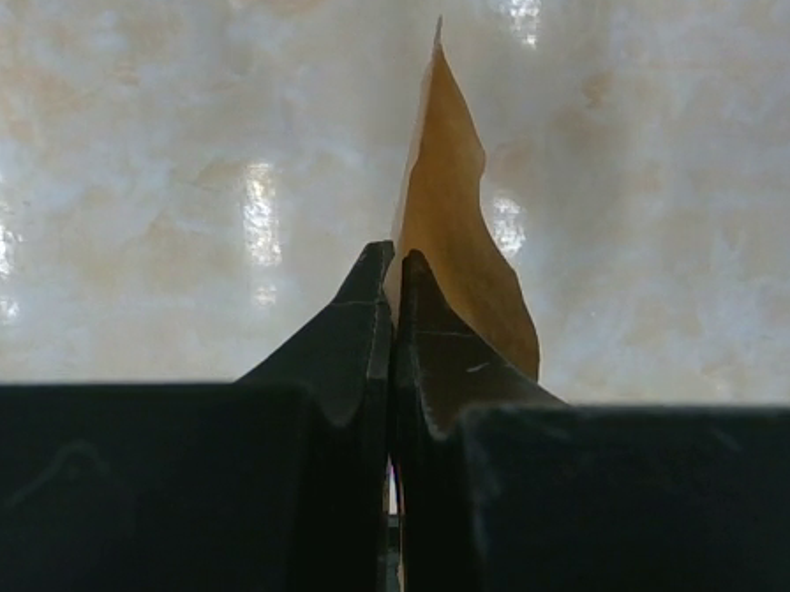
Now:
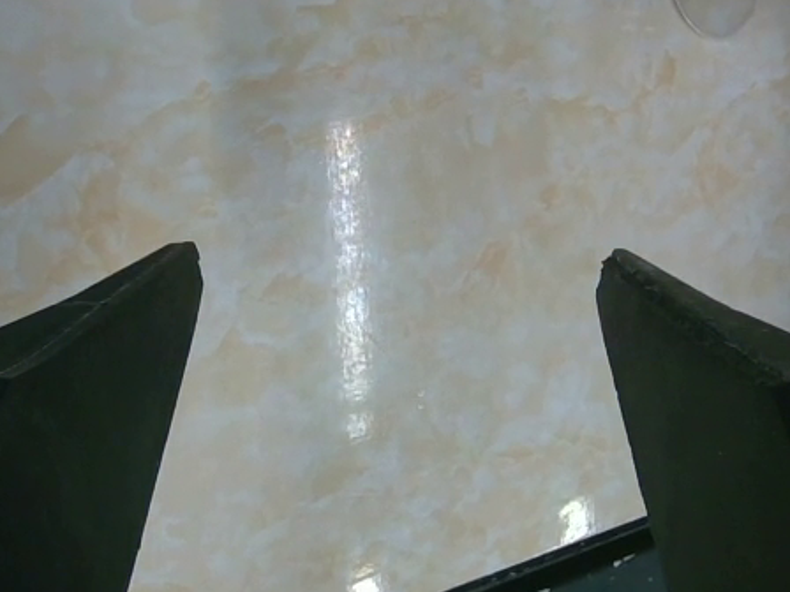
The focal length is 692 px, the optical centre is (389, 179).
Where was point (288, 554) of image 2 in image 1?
hidden
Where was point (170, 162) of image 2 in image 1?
[79, 16]
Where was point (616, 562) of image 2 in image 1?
hidden
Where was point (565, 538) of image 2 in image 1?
hidden
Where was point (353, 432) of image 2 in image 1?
hidden
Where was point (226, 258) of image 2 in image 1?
[152, 133]
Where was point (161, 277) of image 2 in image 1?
on the gripper
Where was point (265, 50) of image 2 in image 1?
out of view
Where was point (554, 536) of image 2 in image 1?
hidden
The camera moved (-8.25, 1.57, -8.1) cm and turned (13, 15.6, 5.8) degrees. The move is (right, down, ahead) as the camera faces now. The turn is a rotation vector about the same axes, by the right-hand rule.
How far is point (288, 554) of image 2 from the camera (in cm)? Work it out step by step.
Match in image 1: hidden, so can't triangulate
Estimated depth ≈ 32.6 cm
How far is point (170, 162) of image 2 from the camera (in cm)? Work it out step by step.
Match in image 1: (79, 16)
Lens distortion: small
Corrected for the turn = (79, 16) rotated by (-13, -15.6, -5.8) degrees = (-184, 209)
Shift in x = -184 - 170 = -354 px
Pixels from centre = -184 - 389 = -573 px
Depth = (focal length · move right - pixels from centre · move ahead) / shift = (692 · (-8.25) - (-573) · (-8.1)) / (-354) = (-5709 - 4641.3) / (-354) = -10350.3 / (-354) = 29.2 cm
